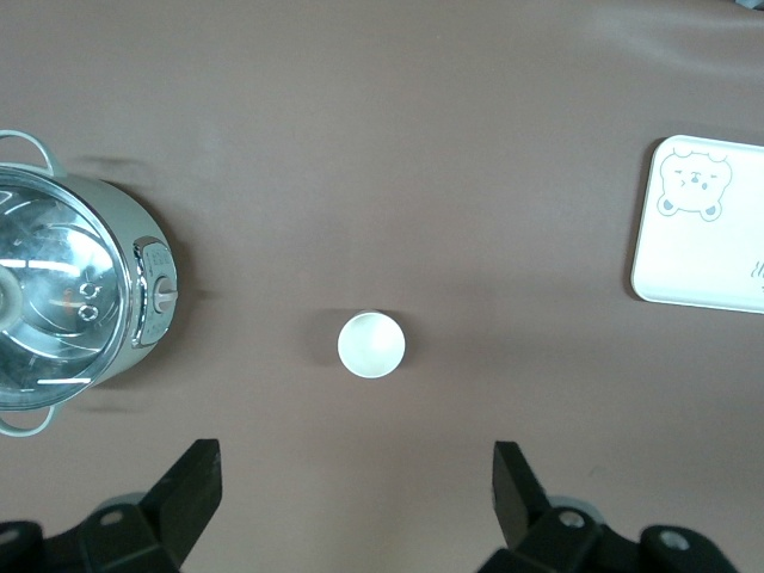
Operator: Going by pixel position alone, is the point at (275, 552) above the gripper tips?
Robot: no
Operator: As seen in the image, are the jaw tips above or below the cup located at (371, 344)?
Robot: below
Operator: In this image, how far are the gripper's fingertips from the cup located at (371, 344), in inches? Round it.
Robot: approx. 15 in
